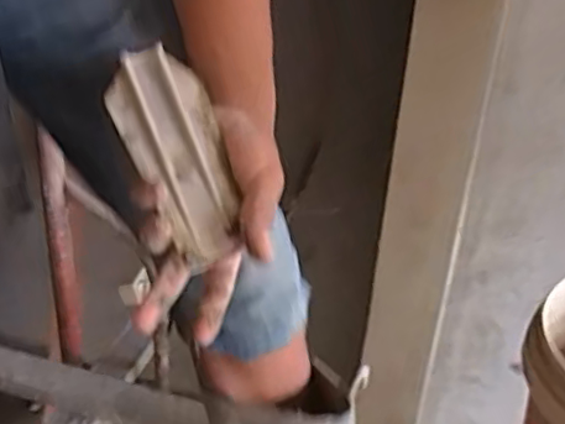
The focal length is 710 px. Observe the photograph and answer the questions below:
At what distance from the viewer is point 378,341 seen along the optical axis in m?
1.493

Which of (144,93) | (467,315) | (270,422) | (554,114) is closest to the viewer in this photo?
(144,93)

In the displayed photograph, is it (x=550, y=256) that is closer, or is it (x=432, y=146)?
(x=432, y=146)

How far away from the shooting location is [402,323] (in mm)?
1454

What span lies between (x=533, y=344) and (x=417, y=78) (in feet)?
2.047

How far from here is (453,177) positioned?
132.9cm

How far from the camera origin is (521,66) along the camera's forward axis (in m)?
1.485

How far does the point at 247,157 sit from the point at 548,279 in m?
1.219

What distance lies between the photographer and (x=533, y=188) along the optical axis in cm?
154.5

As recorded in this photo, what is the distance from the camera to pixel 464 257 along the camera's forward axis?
1.699 metres

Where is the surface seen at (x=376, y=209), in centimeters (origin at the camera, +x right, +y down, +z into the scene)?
(16.8, -0.1, 134.7)

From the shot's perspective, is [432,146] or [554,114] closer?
[432,146]

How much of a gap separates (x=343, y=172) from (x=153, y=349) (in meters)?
0.488

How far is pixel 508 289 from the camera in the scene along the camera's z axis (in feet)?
5.372

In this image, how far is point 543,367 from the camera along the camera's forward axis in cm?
70.7

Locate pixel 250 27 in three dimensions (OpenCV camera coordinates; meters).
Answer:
(-0.025, -0.128, 0.507)

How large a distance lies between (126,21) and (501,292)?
1315 mm

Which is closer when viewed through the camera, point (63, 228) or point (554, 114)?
point (63, 228)

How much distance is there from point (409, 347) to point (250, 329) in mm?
899

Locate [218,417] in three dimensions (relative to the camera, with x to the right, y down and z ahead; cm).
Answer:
(-6.3, 19.8, 66.4)

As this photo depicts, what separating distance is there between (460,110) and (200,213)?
83.4 centimetres

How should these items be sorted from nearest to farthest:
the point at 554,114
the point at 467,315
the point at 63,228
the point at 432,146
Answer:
the point at 63,228 → the point at 432,146 → the point at 554,114 → the point at 467,315

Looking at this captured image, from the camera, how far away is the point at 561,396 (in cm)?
67.5
